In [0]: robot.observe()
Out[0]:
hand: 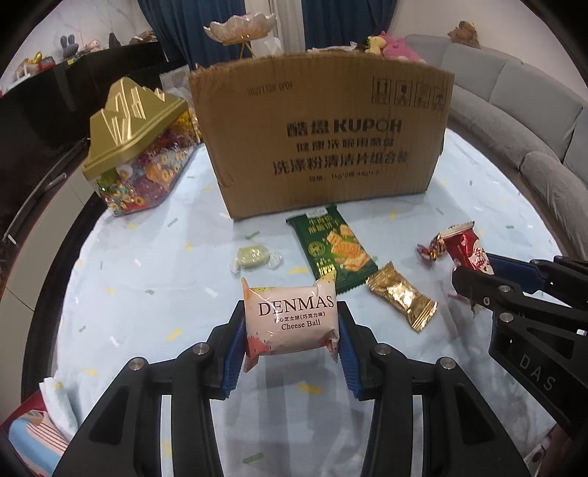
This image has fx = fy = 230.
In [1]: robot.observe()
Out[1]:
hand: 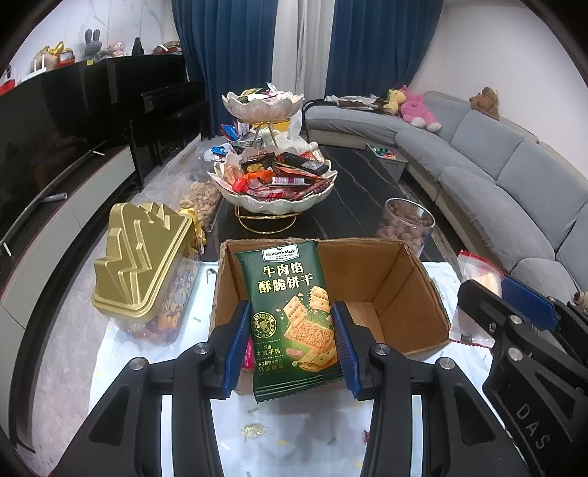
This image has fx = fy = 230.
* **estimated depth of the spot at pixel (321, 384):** 10.3 centimetres
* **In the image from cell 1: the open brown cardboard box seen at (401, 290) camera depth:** 28.3 centimetres
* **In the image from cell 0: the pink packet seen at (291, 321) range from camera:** 9.6 centimetres
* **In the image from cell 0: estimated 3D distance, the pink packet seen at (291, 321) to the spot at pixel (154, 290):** 15.9 centimetres
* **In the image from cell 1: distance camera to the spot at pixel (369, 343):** 8.3 centimetres
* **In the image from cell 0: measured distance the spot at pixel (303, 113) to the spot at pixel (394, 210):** 13.7 centimetres
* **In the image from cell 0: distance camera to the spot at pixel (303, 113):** 15.0 centimetres
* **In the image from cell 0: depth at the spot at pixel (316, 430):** 10.8 centimetres
